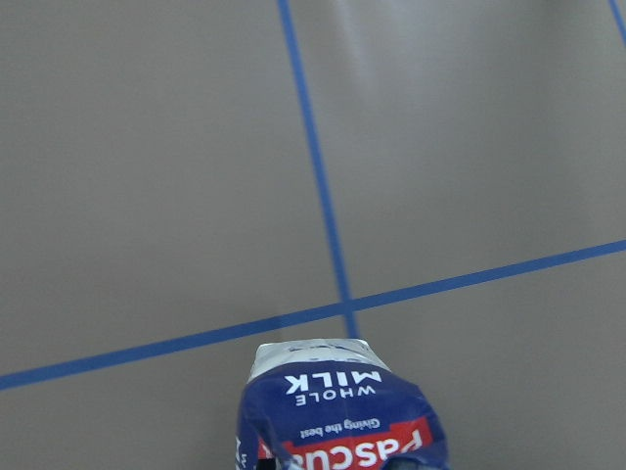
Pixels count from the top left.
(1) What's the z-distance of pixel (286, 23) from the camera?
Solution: 0.433 meters.
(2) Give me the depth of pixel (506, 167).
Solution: 0.440 meters.
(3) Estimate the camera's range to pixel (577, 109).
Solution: 0.472 meters.
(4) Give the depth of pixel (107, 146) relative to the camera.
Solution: 0.375 meters.
